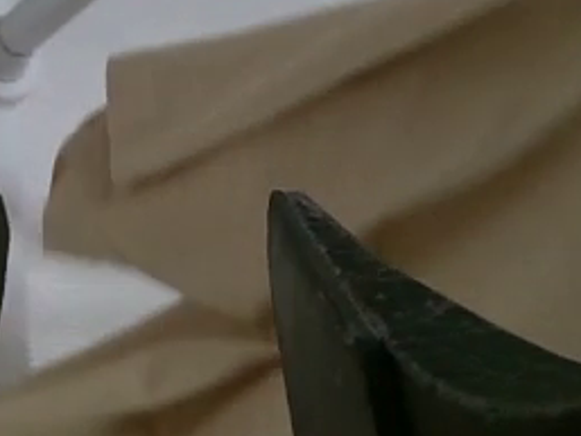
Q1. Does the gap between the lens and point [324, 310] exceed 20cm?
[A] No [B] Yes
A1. [A] No

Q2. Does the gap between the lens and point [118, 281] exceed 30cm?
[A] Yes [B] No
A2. [A] Yes

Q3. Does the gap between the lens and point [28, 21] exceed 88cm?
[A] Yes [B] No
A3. [B] No

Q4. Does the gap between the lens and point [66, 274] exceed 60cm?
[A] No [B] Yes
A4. [A] No

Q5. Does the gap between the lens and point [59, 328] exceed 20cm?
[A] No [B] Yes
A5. [B] Yes

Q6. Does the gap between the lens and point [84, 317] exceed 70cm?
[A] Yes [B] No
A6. [B] No

